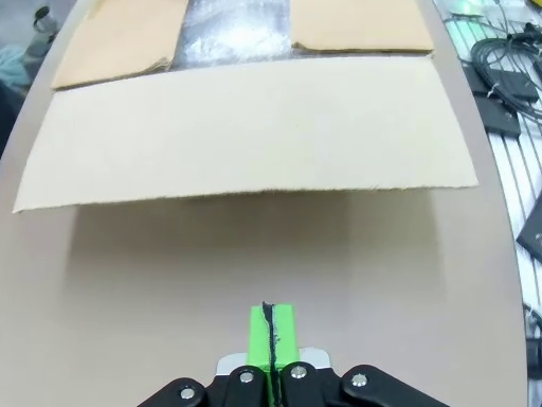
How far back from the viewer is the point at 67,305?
0.322 meters

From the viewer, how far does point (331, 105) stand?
0.265 meters

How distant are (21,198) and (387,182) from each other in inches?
10.32

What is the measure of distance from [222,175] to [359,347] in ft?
0.572

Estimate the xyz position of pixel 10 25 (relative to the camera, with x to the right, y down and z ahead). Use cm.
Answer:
(-196.2, -139.9, 222.5)

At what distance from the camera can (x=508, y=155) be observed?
1.714ft

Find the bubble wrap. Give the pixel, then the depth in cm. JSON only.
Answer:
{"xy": [231, 21], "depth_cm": 32.6}

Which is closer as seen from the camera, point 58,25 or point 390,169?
point 390,169

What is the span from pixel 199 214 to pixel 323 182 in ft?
0.526

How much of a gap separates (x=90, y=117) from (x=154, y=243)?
13.0 centimetres

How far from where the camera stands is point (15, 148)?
424 millimetres

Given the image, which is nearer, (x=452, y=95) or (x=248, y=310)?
(x=248, y=310)

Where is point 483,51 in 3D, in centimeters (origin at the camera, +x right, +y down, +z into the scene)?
(40.4, -28.8, 60.9)

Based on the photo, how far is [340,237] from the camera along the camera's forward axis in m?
0.333

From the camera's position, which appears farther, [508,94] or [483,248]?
[508,94]

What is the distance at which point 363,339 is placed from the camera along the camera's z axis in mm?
291

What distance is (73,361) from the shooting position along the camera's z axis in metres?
0.296

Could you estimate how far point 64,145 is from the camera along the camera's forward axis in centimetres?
27.3
